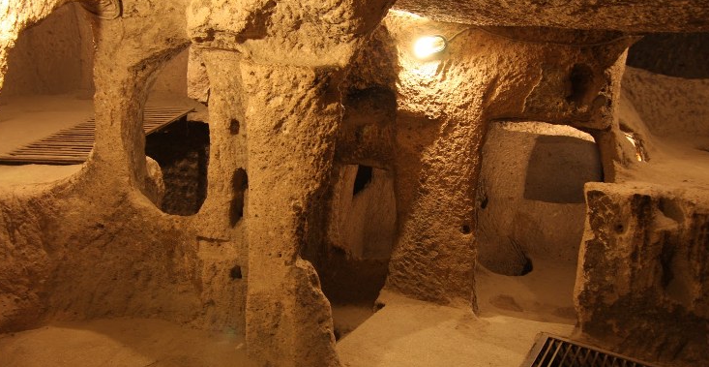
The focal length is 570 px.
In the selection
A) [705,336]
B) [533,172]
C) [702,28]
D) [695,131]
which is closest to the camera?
[702,28]

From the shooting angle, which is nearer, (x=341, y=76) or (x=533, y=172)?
(x=341, y=76)

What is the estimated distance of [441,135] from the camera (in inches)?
187

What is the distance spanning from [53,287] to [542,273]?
5.67m

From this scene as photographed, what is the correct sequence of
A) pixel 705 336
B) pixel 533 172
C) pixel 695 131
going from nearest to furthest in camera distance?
pixel 705 336 < pixel 695 131 < pixel 533 172

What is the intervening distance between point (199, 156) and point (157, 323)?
11.7 feet

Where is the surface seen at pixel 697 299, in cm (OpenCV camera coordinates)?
(227, 77, 389)

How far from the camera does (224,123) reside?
3.96 m

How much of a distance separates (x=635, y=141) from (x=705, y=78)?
198 cm

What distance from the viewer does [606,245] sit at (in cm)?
408

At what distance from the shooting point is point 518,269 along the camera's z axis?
304 inches

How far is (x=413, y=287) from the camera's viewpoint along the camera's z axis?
198 inches

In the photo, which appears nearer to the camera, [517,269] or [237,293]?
[237,293]

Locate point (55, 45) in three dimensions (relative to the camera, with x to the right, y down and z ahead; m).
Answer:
(-4.22, -1.95, 7.93)

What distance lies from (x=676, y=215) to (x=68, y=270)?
457 centimetres

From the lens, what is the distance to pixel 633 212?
3988 millimetres

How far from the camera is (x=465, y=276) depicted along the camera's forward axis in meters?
4.85

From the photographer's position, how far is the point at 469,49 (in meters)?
4.56

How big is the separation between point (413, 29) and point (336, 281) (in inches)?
111

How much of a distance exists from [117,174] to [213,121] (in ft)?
3.50

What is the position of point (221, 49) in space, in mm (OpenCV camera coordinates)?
(-874, -873, 3716)

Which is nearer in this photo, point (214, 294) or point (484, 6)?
point (484, 6)

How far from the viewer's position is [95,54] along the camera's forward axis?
4378 millimetres
